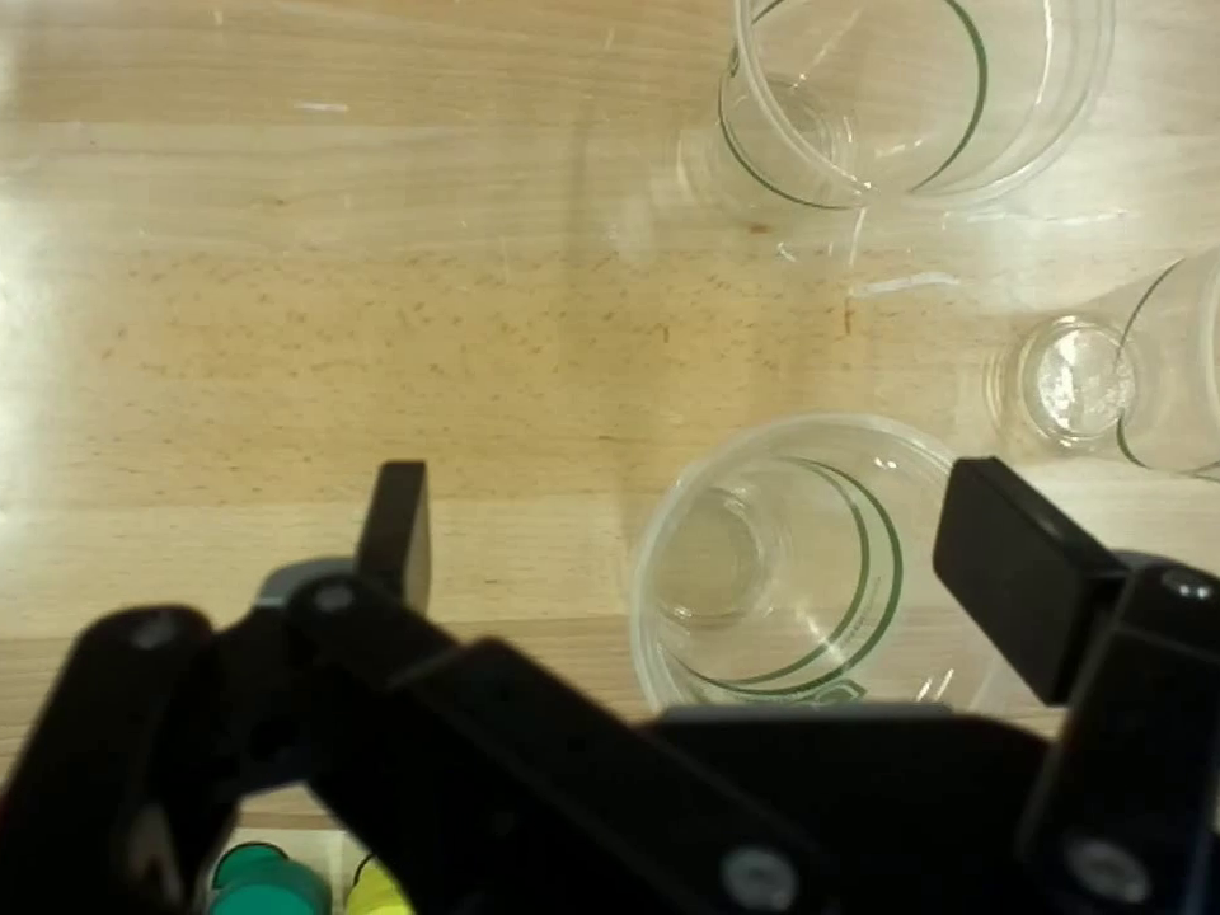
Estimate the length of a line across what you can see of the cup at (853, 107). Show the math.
Real span ≈ 14.0 cm
Edge pixels: (716, 107), (1091, 107)
Span in the image = 1091 − 716 = 375 px
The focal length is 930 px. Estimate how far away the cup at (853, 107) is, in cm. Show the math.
Depth = focal length × real span ÷ span in the image = 930 × 14.0 ÷ 375 = 34.7 cm
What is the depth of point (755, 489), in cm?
33.3
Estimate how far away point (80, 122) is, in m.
0.31
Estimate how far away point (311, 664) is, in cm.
10.6
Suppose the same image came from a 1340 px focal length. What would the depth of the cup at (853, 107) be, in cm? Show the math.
Depth = focal length × real span ÷ span in the image = 1340 × 14.0 ÷ 375 = 50.0 cm
